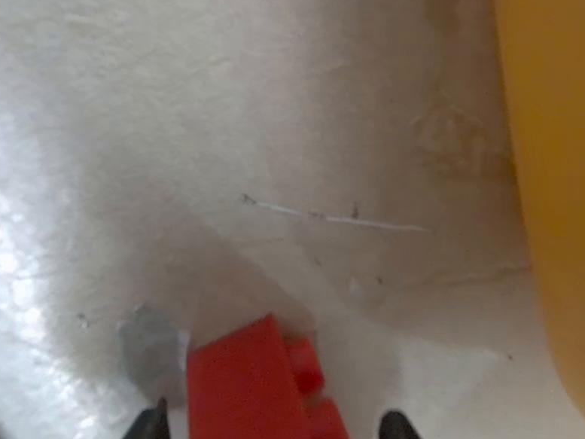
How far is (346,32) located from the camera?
0.086 m

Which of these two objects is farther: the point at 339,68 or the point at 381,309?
the point at 381,309

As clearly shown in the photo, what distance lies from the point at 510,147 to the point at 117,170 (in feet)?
0.249

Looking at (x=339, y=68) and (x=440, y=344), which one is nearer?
(x=339, y=68)

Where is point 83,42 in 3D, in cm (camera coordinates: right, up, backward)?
(-3.4, 2.7, -7.8)

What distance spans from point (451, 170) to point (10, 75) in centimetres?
8.1

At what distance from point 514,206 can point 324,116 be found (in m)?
0.046

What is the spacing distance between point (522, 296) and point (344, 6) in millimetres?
73

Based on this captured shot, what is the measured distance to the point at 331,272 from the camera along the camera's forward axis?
0.104 m

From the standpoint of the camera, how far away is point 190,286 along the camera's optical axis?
0.320ft

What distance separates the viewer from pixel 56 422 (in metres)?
0.102

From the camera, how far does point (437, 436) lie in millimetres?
126

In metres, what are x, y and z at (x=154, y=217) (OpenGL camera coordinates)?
(-0.025, 0.001, -0.091)

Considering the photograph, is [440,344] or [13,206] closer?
[13,206]

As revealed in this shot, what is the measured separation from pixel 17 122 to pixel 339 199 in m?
0.058

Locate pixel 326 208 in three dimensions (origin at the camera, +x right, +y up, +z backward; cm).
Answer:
(0.6, 0.3, -9.8)

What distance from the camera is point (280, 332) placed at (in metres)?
0.106

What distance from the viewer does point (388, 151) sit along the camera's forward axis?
3.80 inches

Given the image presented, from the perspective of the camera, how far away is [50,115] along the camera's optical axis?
0.081 m

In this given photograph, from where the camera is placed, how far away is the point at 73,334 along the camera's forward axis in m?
0.096
